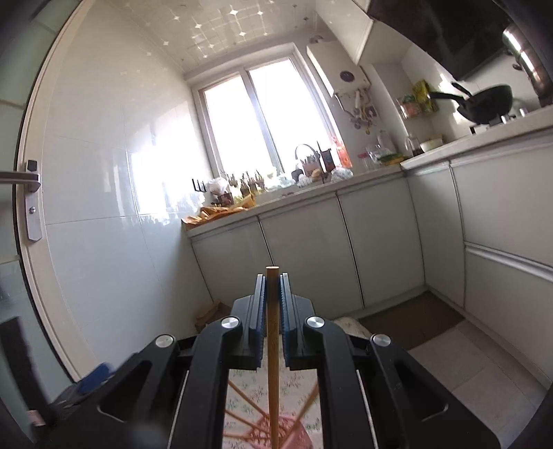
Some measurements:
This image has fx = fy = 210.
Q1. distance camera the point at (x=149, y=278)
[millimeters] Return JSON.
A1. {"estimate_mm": 707}

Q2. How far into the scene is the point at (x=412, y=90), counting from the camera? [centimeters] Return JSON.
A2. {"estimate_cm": 105.2}

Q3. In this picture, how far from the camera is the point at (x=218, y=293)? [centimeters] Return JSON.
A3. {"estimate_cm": 110.9}

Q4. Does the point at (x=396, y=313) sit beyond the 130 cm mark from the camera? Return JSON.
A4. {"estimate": false}

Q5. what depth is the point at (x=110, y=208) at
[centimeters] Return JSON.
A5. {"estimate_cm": 59.1}

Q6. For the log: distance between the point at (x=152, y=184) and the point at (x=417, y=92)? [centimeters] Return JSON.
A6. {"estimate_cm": 176.4}

